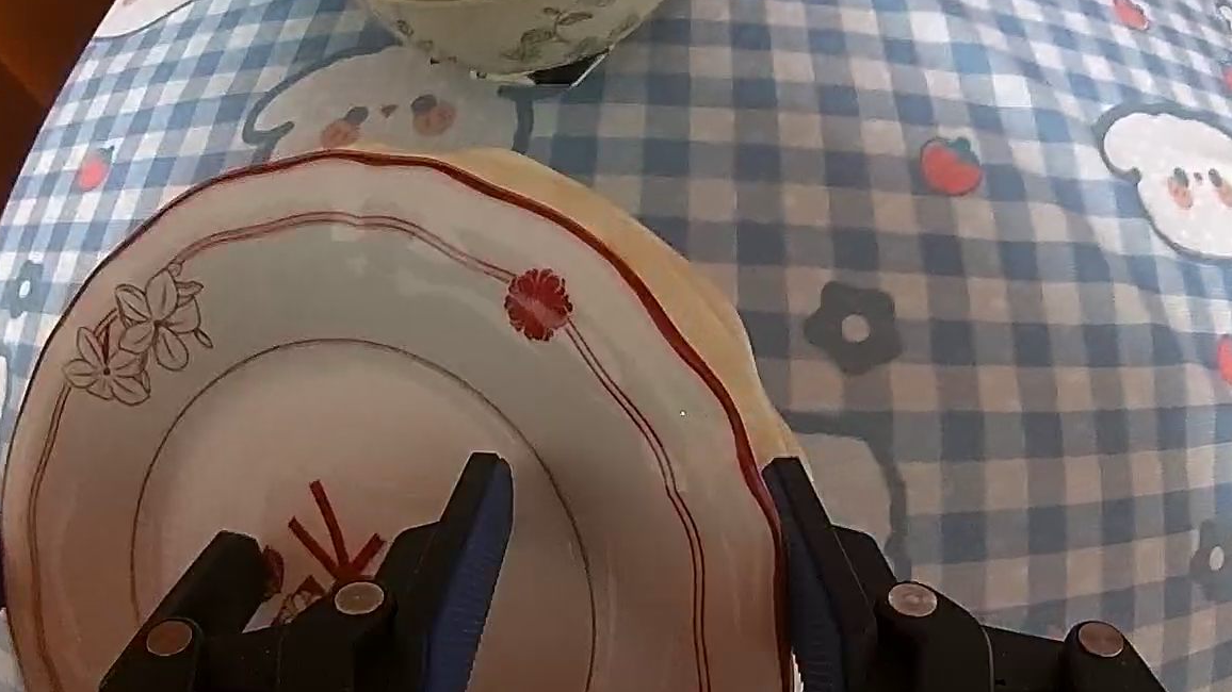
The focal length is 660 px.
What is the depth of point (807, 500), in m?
0.095
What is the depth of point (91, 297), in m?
0.112
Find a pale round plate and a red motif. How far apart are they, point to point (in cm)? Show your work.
Pale round plate: at (291, 359), depth ≈ 13.0 cm
Red motif: at (539, 306), depth ≈ 11.4 cm
Difference in the image plane ≈ 6.0 cm
Depth difference = 13.0 − 11.4 = 1.6 cm
Total distance = √(difference in the image plane² + depth difference²) = √(6.0² + 1.6²) = 6.2 cm
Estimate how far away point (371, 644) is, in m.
0.067
